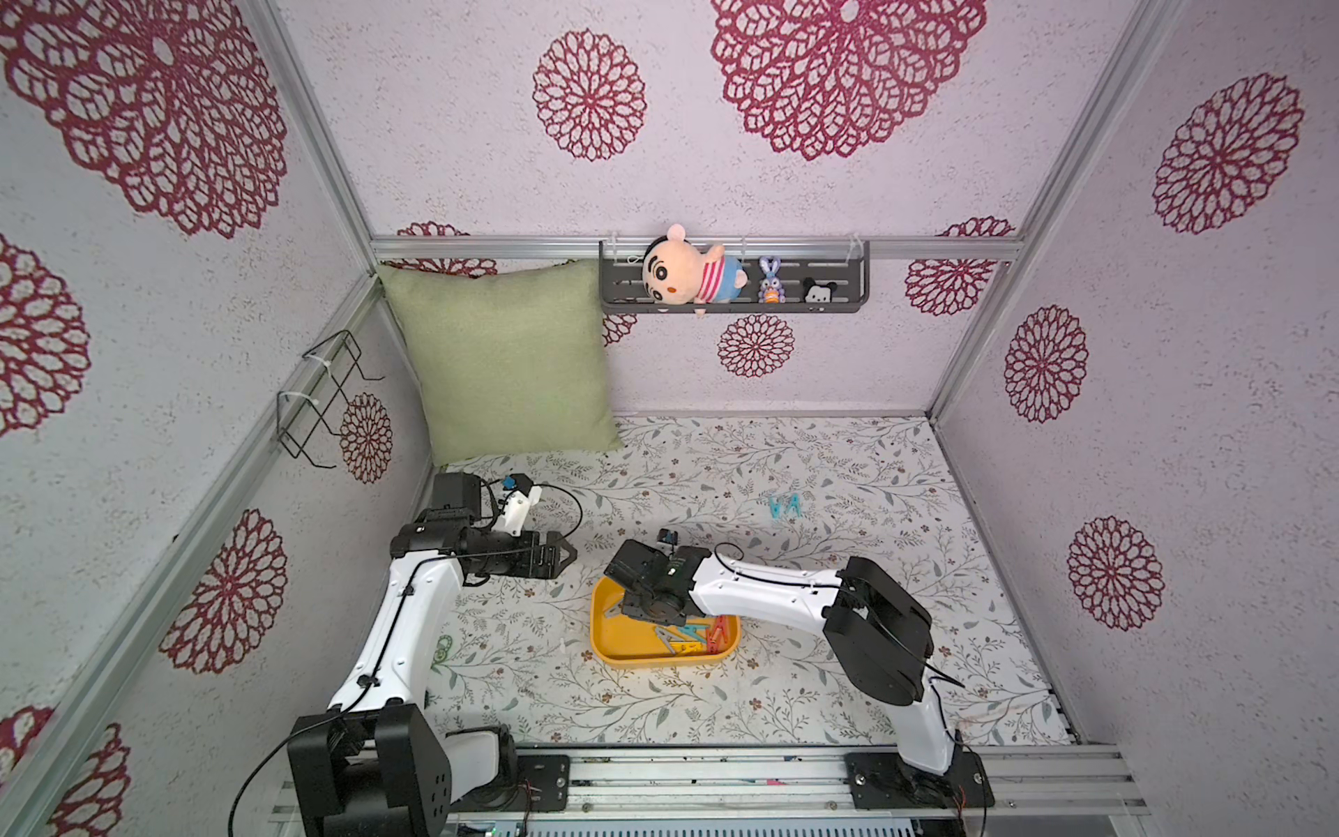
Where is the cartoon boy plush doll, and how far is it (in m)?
(676, 270), 0.861 m
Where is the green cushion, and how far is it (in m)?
(512, 363), 0.985 m
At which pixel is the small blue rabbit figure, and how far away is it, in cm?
(772, 289), 92.1 cm
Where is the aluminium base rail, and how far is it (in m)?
(886, 776), 0.755 m
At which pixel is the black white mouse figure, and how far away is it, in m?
(814, 292), 0.937 m
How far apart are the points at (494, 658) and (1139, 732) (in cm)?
98.3
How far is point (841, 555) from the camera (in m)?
1.005
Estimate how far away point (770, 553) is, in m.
1.006
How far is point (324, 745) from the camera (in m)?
0.390
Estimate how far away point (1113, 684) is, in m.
0.795
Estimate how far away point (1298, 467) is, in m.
0.563
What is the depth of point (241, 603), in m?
0.687
